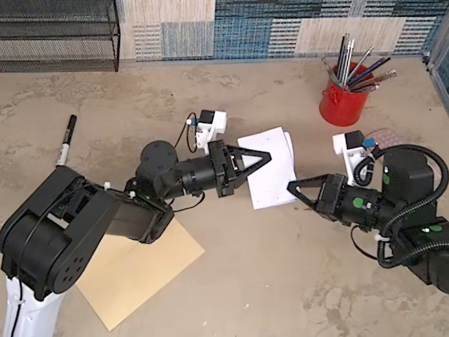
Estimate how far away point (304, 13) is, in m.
1.17
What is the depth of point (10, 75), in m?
1.22
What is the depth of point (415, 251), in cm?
63.8
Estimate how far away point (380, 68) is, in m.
1.03
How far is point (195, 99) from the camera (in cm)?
115.8
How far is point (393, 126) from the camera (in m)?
1.10
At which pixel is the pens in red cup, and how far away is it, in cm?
(355, 74), 106.8 cm
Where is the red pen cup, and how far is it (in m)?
(340, 105), 1.066 m
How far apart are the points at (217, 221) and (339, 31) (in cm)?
57.7
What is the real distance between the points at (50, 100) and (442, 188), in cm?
83.9
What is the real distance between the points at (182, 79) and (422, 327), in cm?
70.6
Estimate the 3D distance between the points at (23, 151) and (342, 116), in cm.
71.2
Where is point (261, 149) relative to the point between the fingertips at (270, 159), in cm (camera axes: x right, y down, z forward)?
-1.5, -1.6, 0.5
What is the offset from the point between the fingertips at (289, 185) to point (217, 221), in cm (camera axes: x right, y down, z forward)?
-11.5, 8.8, 12.1
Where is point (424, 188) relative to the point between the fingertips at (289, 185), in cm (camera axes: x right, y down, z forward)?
14.2, -2.2, -17.6
